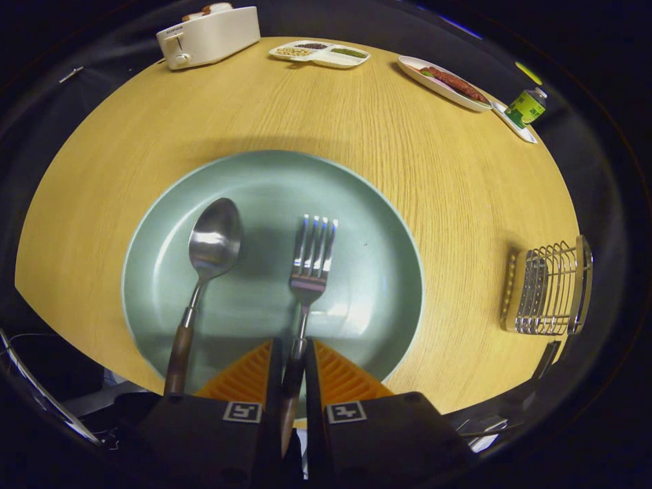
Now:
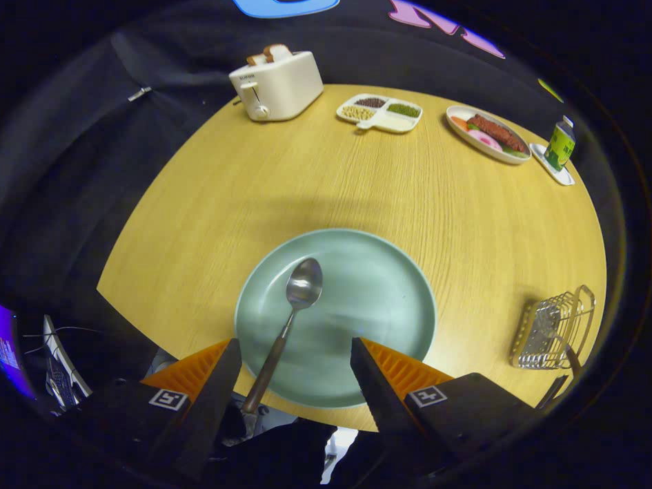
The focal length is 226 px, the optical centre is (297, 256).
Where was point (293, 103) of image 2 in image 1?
[220, 47]
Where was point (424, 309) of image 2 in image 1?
[399, 260]
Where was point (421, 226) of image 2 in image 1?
[376, 154]
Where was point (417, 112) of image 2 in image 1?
[364, 55]
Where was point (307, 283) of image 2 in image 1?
[219, 237]
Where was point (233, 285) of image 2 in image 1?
[127, 251]
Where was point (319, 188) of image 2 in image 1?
[237, 115]
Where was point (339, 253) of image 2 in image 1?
[265, 186]
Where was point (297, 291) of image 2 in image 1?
[204, 252]
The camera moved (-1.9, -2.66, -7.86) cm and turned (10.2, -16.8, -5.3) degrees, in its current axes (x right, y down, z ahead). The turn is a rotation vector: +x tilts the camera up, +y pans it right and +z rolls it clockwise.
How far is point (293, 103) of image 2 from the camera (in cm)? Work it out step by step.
In image 1: (220, 47)
Lens distortion: too large to triangulate
Depth ≈ 36.7 cm
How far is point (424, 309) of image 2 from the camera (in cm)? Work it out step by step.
In image 1: (399, 260)
Lens distortion: too large to triangulate
Depth ≈ 19.5 cm
